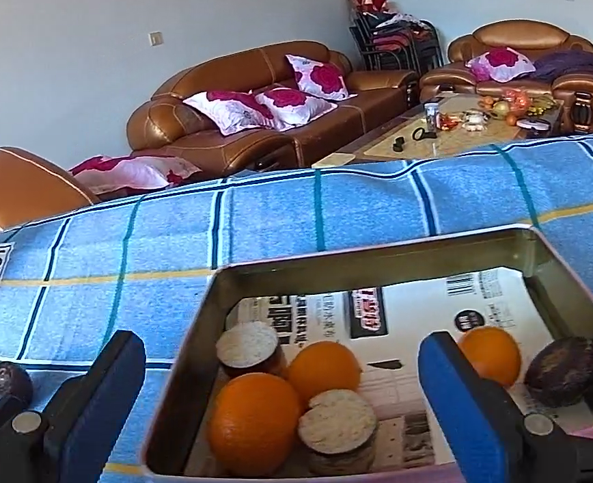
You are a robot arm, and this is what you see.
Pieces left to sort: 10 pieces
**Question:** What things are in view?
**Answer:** Oranges, dark fruit, tray, newspaper, tablecloth, sofas, cushions, coffee table

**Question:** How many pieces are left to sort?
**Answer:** 10 pieces

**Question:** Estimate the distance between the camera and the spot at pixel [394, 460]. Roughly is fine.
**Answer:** Approx. 17 centimetres.

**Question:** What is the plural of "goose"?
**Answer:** Geese

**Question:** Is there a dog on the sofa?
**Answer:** No, there is no dog on the sofa.

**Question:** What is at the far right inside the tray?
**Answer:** It is a dark, wrinkled, roundish fruit.

